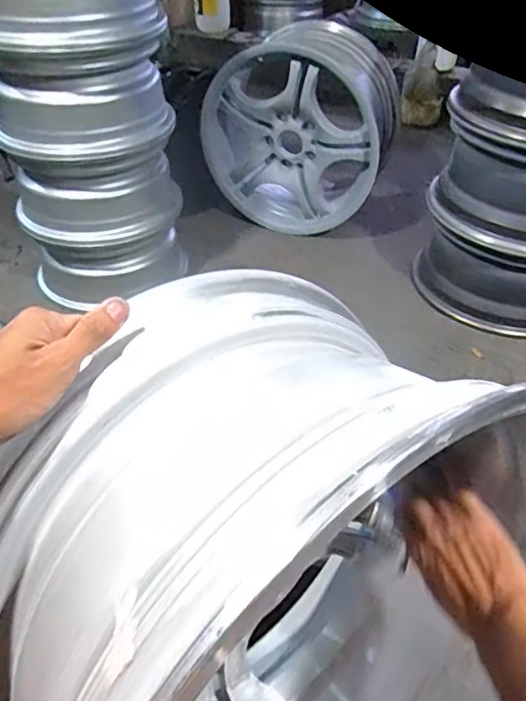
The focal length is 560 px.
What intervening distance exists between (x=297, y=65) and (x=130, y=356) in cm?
110.6

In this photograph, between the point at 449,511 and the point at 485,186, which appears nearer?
the point at 449,511

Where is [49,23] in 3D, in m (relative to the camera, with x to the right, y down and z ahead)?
(-0.367, -0.564, 0.958)

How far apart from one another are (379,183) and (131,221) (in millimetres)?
889

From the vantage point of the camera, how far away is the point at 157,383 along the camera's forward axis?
0.358 meters

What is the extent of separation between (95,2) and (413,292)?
0.863 metres

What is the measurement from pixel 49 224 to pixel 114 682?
1129 millimetres

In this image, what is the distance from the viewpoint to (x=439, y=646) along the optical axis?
21.50 inches

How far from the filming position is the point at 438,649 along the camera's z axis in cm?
54.5

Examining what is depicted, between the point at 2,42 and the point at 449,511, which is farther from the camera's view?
the point at 2,42

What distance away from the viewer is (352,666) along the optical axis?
0.559 meters

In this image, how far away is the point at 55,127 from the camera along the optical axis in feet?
3.514

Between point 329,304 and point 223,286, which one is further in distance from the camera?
point 329,304

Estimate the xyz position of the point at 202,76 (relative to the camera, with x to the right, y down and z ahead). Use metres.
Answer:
(-0.185, -0.834, 1.690)

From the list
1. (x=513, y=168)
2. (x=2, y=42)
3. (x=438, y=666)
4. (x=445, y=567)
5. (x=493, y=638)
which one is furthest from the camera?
(x=513, y=168)

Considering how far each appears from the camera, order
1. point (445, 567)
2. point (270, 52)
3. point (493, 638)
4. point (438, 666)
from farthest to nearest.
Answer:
point (270, 52) > point (438, 666) > point (445, 567) > point (493, 638)

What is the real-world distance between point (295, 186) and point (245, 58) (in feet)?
1.049

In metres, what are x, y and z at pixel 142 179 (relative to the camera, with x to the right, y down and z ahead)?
(-0.254, -0.360, 1.171)

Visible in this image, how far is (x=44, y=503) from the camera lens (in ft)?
1.097

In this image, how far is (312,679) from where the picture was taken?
557 mm

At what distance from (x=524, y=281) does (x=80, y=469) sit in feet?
3.582

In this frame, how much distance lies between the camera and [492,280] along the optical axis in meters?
1.212

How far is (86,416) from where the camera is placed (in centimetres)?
34.1
